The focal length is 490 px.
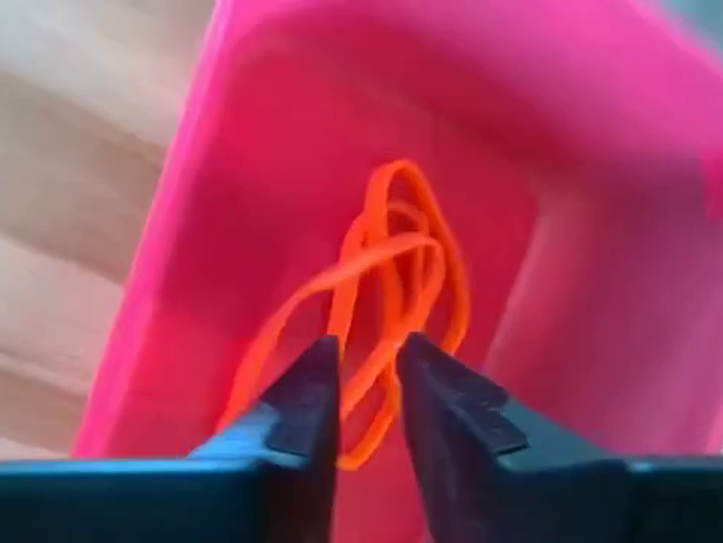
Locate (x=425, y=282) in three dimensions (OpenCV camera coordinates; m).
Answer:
(0.018, 0.003, 0.139)

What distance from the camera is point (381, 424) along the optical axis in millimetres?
144

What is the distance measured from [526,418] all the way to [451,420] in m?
0.01

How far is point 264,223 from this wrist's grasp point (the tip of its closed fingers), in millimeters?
44

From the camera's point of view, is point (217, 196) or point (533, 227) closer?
point (217, 196)

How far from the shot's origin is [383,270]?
0.13 metres

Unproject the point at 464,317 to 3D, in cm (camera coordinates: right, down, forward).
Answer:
(3.1, 1.4, 15.0)

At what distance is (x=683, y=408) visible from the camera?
0.12 m

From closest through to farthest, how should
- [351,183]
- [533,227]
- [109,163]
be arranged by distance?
[109,163] < [351,183] < [533,227]

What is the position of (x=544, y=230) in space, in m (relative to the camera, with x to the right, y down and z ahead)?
(0.056, -0.013, 0.155)

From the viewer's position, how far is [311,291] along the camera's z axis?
12.9 centimetres

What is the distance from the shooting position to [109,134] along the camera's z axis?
10.7 cm

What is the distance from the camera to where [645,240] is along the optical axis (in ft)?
0.43

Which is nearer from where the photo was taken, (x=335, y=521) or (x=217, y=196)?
(x=217, y=196)

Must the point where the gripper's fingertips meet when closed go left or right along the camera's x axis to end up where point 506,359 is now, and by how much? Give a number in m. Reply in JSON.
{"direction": "right", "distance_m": 0.042}

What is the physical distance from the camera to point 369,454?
144mm

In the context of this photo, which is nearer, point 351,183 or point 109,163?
point 109,163

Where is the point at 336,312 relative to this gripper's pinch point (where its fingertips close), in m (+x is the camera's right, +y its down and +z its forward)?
(-0.010, -0.008, 0.020)

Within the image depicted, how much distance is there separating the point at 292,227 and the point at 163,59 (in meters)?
0.05

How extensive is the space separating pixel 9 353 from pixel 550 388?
14.2 cm

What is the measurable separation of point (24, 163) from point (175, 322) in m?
0.05

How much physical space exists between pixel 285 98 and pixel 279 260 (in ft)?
0.13

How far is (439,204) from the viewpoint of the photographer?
141mm

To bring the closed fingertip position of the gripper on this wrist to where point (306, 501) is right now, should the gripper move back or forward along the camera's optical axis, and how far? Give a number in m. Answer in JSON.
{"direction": "back", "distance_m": 0.057}

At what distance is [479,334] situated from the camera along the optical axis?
0.512ft

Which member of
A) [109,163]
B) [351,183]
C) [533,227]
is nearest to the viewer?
[109,163]

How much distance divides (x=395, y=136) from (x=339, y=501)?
0.351 feet
